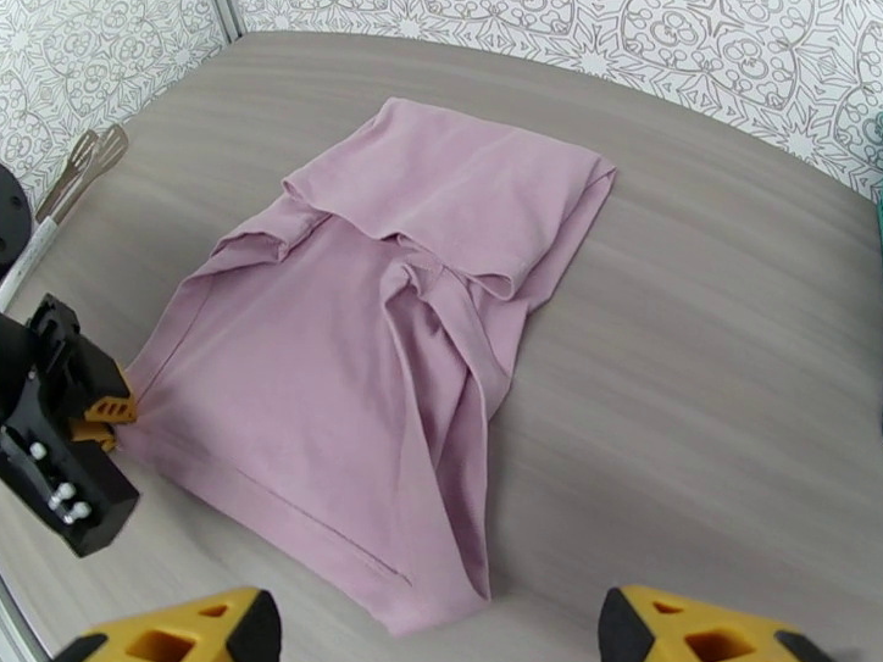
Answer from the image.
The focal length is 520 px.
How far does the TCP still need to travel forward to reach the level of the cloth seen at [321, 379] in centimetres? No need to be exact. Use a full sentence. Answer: The remaining forward travel before the fingers are even with the cloth seen at [321, 379] is 21 cm.
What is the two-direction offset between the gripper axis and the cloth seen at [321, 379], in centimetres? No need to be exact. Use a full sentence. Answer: The in-plane displacement from the gripper axis to the cloth seen at [321, 379] amounts to 8 cm left and 6 cm down.
